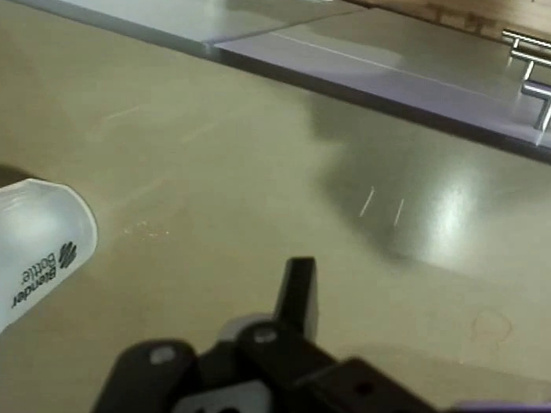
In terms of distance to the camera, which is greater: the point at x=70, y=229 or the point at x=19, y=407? Probably the point at x=19, y=407.
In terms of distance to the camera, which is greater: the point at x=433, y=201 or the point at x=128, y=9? Probably the point at x=128, y=9.
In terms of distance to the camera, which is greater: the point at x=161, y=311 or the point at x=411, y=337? Probably the point at x=161, y=311.
